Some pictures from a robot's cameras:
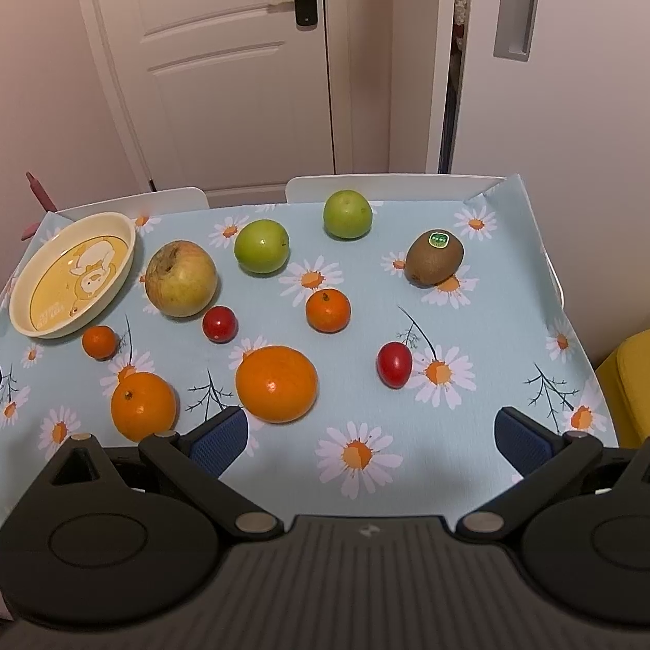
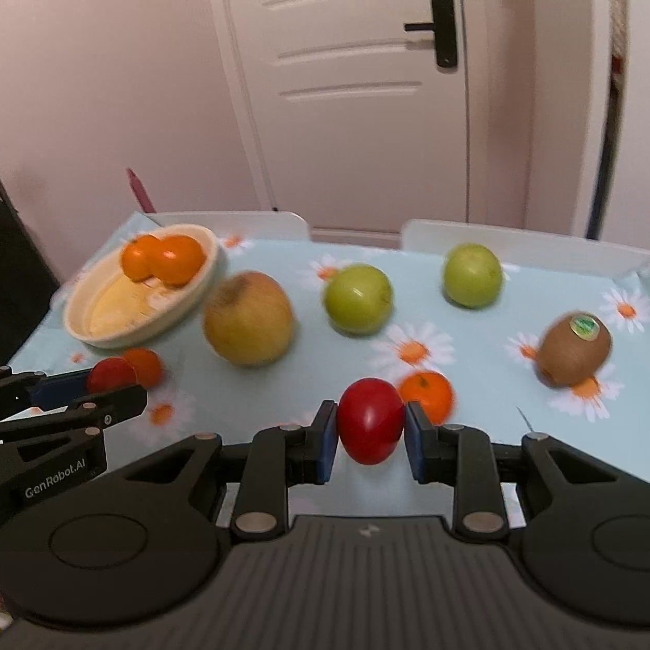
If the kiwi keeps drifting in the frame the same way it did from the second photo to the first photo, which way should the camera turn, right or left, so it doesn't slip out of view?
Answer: left
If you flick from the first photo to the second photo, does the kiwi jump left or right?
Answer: right
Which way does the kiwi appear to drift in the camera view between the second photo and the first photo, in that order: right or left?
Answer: left
